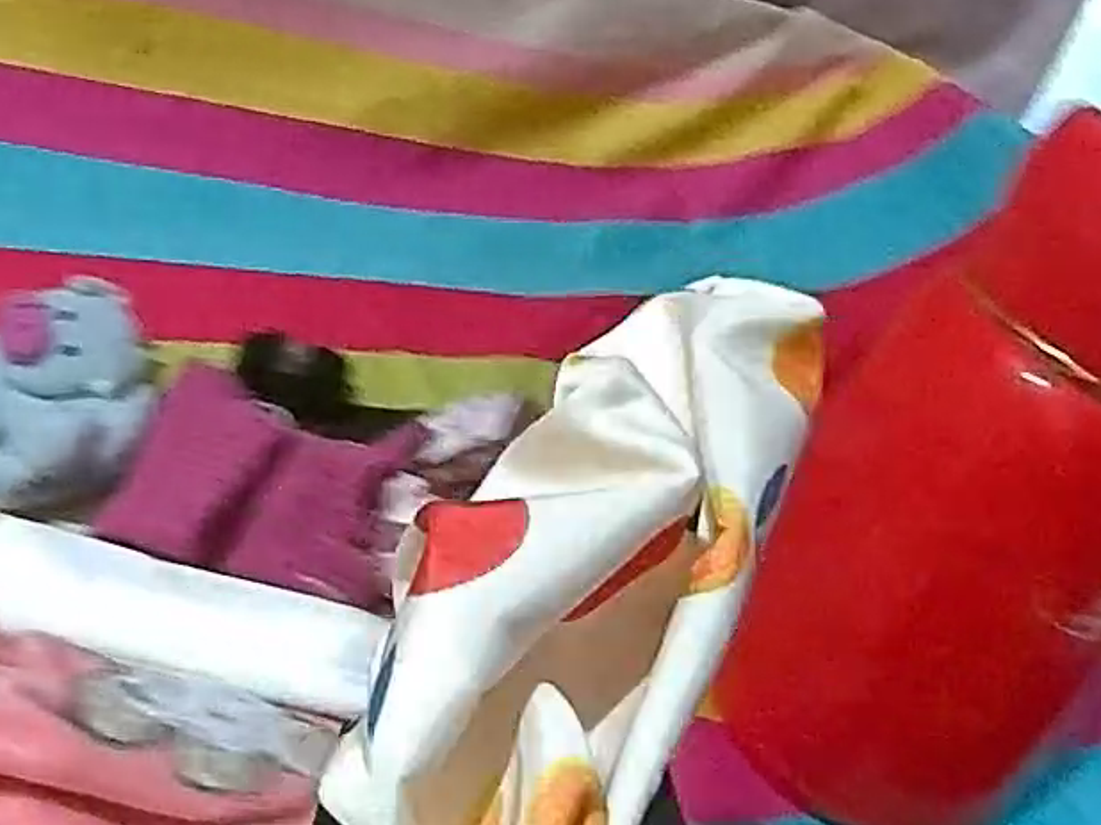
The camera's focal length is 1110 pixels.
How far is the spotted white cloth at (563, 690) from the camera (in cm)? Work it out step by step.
Actual span ≈ 3.2 cm
Edges: (387, 627), (680, 733)
Span in the image = √((680 - 387)² + (733 - 627)²) = 312 px
Distance from the camera = focal length · actual span / span in the image = 1110 · 3.2 / 312 = 11.4 cm
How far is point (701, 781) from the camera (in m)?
0.340
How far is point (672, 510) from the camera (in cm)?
11.9
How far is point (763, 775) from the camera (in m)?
0.349
